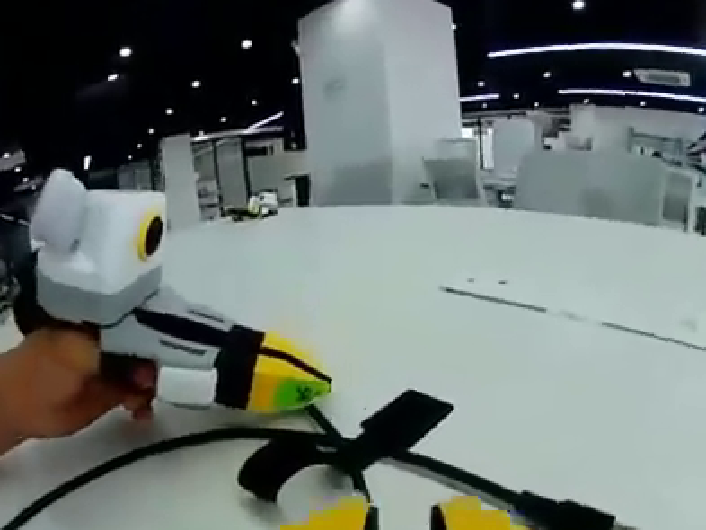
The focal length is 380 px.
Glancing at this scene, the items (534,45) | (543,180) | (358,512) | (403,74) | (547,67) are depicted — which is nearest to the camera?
(358,512)

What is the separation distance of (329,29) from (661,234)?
10.266ft

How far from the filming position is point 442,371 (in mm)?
241

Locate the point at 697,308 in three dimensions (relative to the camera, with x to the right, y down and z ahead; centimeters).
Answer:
(34.6, 2.9, 26.2)

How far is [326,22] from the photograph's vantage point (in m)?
2.845

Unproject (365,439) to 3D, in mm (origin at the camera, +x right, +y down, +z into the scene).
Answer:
(5, 91, 183)

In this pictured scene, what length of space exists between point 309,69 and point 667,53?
15.896 feet

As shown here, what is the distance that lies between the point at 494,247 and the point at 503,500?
0.478 m

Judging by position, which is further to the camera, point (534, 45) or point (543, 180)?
point (534, 45)

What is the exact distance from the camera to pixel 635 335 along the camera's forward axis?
0.240m

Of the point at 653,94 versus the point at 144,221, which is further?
the point at 653,94

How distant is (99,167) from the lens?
225.03 inches

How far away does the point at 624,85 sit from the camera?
4.605 m

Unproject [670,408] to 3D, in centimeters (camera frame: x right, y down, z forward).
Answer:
(18.5, 7.8, 15.0)

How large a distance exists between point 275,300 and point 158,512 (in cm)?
30.2

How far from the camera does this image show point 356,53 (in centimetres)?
273.3

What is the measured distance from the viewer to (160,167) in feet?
20.516

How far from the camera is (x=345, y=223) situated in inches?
38.82

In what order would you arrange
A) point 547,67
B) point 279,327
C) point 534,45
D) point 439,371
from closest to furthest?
point 439,371 → point 279,327 → point 534,45 → point 547,67

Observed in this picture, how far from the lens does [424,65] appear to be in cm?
290.5

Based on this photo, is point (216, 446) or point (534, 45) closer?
point (216, 446)

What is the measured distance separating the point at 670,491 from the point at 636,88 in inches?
277.16

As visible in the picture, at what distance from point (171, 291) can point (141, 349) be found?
68mm
